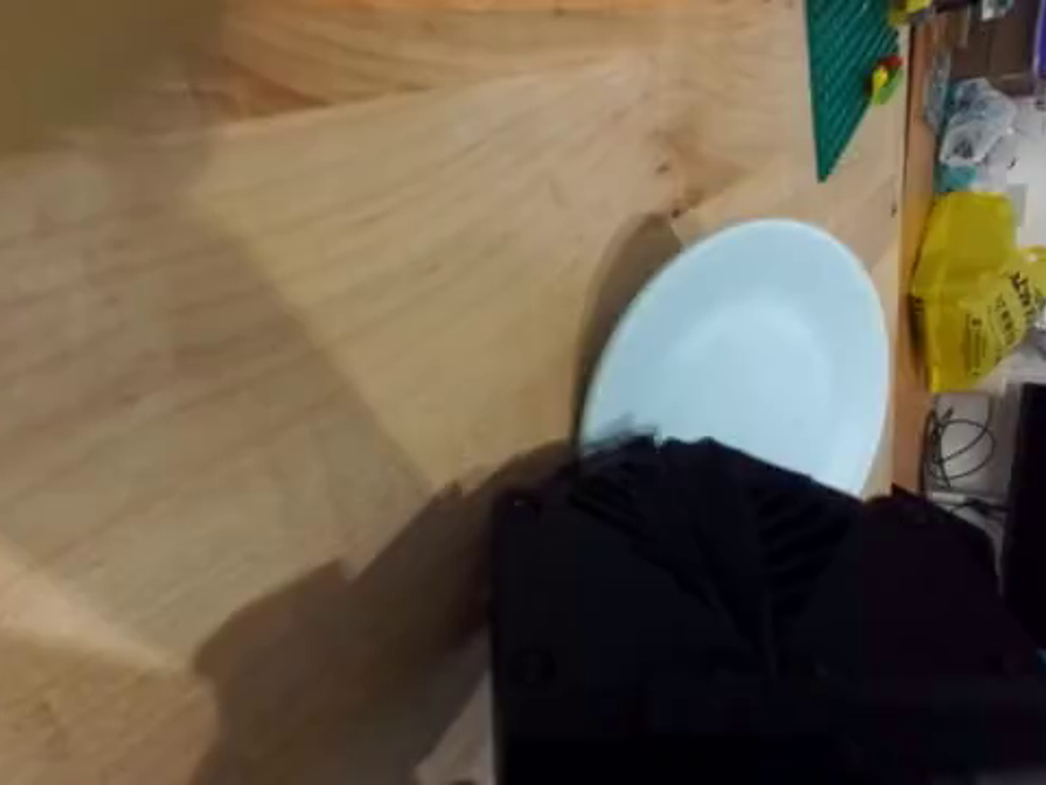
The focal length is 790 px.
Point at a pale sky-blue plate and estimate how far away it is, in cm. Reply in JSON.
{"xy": [744, 358], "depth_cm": 21.1}
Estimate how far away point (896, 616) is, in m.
0.124
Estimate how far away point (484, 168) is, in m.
0.156
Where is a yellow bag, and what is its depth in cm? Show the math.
Pixel: (986, 282)
Endpoints: (982, 195), (982, 376)
Size in pixels = 376 - 195 = 181 px
True size: about 36.0 cm
Distance from the camera = focal length * true size / size in pixels = 790 * 36.0 / 181 = 157.1 cm
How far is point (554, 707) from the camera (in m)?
0.106
